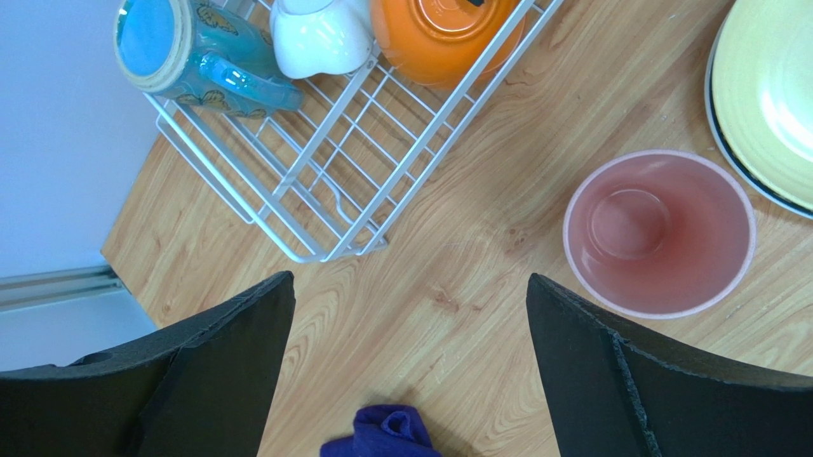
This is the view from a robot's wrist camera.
- Which side of the image, left or right, is nearer to the pink tumbler?
[a] left
[b] right
- b
- If a crop mistakenly cut the pink tumbler out of the photo, which half was kept, right or left?
[a] right
[b] left
- b
